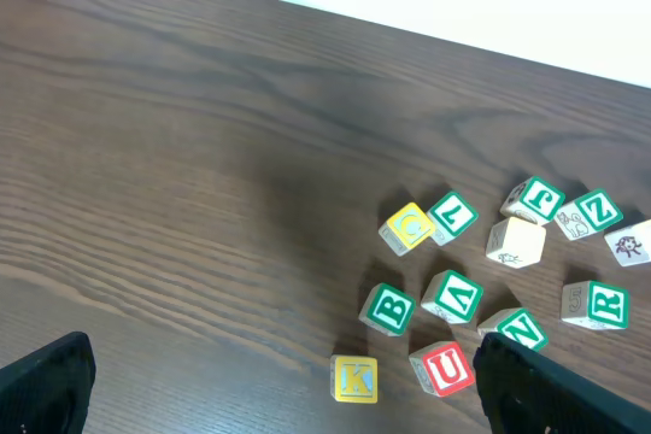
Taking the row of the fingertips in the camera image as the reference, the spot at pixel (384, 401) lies below it.
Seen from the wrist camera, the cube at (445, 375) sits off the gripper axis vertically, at 15 centimeters down.
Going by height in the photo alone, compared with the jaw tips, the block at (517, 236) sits higher.
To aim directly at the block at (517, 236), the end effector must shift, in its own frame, down.
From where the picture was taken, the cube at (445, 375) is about 28 centimeters away.
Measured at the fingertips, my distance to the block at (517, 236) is 29 centimeters.
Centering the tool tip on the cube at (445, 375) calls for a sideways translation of 12 centimeters right.
